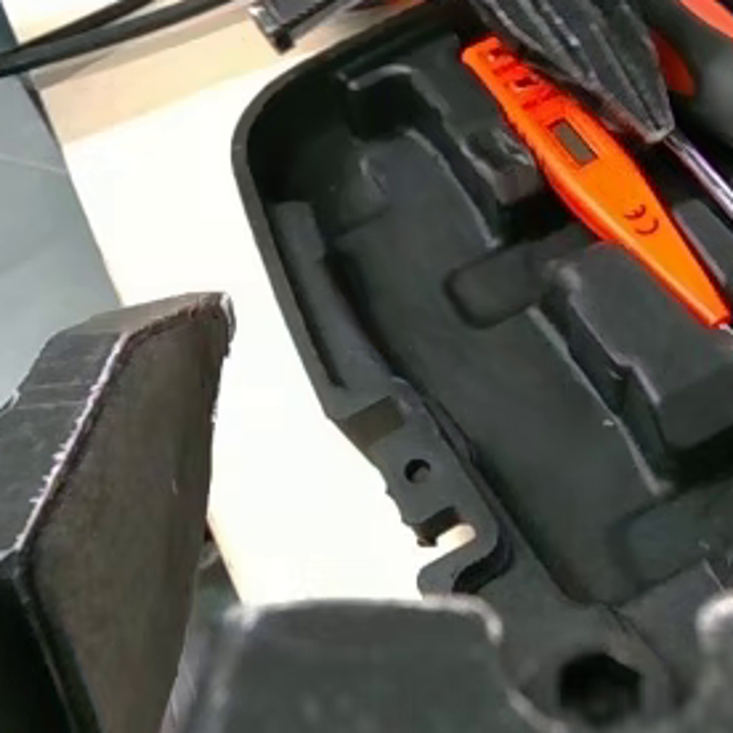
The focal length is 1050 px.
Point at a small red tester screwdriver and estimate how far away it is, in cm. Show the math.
Position in the image: (604, 184)
Endpoints: (574, 212), (635, 166)
Size in pixels = √((635 − 574)² + (212 − 166)²) = 76 px
Actual size ≈ 1.8 cm
Depth = focal length × actual size / size in pixels = 1050 × 1.8 / 76 = 24.9 cm
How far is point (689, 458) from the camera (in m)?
0.205
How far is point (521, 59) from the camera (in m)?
0.261
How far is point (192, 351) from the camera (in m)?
0.094
